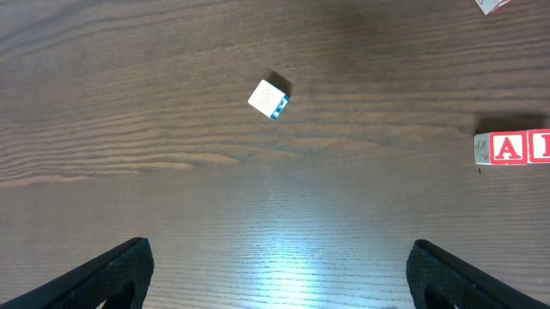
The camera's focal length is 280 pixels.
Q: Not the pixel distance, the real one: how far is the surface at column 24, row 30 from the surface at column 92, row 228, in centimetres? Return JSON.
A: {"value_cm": 30.7}
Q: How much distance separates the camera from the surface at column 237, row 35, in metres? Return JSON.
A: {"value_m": 0.336}
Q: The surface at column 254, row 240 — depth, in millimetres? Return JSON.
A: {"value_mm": 332}
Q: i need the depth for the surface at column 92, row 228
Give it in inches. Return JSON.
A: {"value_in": 15.0}
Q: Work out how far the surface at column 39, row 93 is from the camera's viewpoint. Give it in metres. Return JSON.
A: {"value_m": 0.399}
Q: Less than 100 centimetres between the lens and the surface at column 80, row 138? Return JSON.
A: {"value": true}
